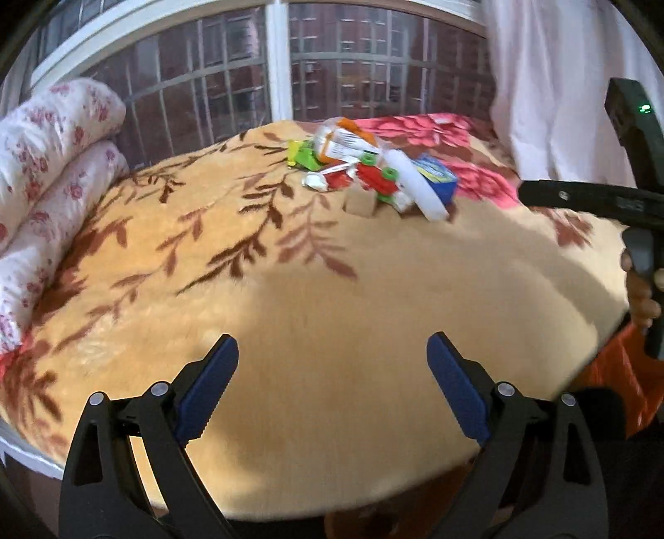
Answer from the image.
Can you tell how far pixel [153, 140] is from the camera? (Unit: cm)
59.0

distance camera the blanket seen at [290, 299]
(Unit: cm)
19.6

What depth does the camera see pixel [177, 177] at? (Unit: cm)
41.5

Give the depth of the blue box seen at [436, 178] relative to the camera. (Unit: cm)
30.2

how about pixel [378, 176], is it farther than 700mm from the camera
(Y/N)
N

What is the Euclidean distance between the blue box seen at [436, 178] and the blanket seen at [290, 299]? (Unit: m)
0.246

